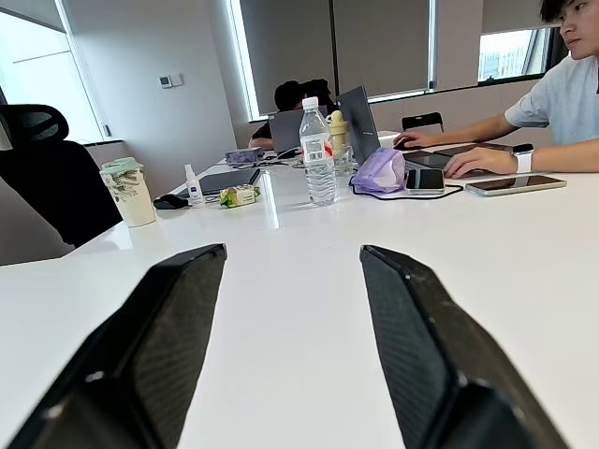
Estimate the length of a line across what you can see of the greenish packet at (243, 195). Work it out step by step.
Real span ~ 9.6 cm
Opposite edges: (220, 199), (257, 193)
Span in the image = sqrt((257 - 220)**2 + (199 - 193)**2) = 37 px
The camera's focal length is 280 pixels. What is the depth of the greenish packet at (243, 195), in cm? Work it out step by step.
Depth = focal length * real span / span in the image = 280 * 9.6 / 37 = 72.6 cm
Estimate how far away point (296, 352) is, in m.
0.26
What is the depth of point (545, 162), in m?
0.62
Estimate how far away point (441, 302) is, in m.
0.06
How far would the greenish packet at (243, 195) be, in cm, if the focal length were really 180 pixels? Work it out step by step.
Depth = focal length * real span / span in the image = 180 * 9.6 / 37 = 46.7 cm
